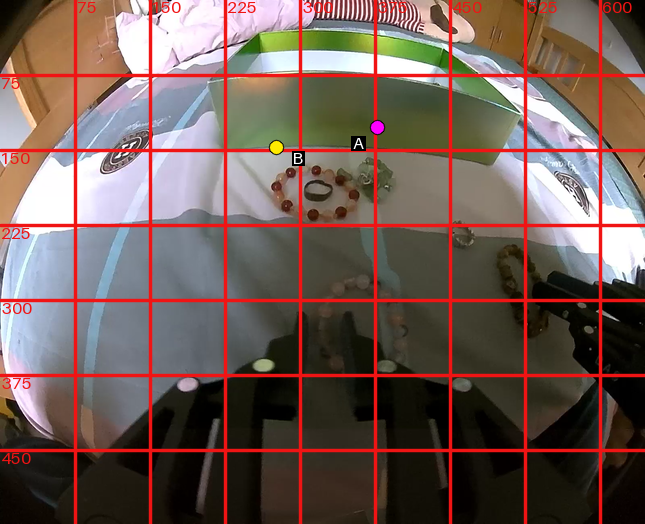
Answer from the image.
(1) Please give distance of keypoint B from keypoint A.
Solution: 3.5 in
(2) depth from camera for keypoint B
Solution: 7.9 in
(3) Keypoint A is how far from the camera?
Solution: 7.2 in
